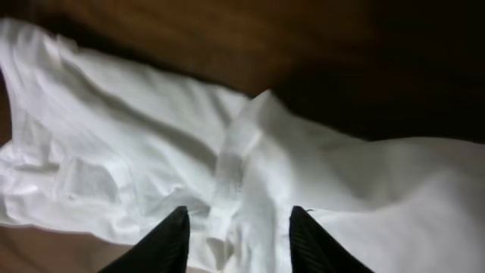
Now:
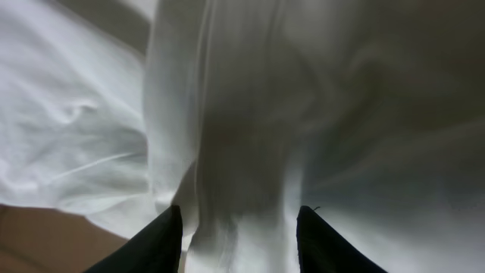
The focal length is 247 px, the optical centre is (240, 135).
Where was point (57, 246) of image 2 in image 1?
out of view
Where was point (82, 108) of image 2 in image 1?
[175, 188]
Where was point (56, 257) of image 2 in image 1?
out of view
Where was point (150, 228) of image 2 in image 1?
on the gripper
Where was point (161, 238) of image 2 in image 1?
on the gripper
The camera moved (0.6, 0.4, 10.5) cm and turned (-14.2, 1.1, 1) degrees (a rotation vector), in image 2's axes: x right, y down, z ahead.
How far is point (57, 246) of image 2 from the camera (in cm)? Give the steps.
In image 1: out of view, so can't triangulate
Depth ≈ 15.1 cm
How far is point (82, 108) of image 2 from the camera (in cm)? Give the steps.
In image 1: (175, 188)
Lens distortion: small
Without the rotation = (175, 188) rotated by (14.2, -1.1, -1) degrees = (172, 127)
Shift in x = 172 - 82 = 90 px
Pixels from centre = 172 - 240 = -68 px
Depth = (focal length · move right - pixels from centre · move ahead) / shift = (247 · 0.6 - (-68) · 10.5) / 90 = (148.2 - (-714)) / 90 = 862.2 / 90 = 9.6 cm
